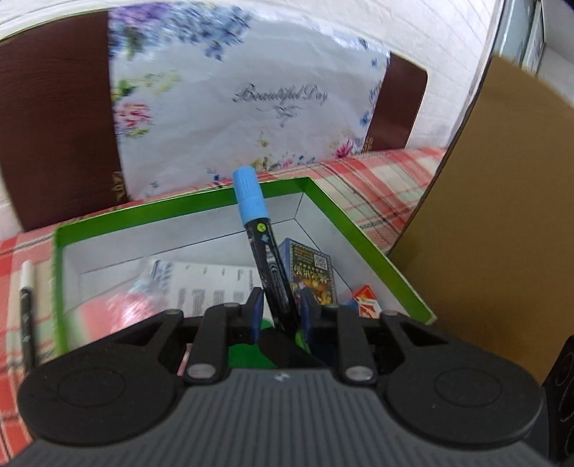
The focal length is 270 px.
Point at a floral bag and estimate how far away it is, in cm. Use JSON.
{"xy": [250, 107], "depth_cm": 33.9}
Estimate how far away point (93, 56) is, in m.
0.178
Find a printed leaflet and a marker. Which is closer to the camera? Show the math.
Printed leaflet: at (208, 283), depth: about 21.1 cm
Marker: at (269, 259), depth: about 13.6 cm
Comparison: 13.6 < 21.1
Answer: marker
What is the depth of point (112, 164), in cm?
27.2
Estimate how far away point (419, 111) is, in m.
0.608
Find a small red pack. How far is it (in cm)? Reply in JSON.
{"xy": [365, 305], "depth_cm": 23.3}
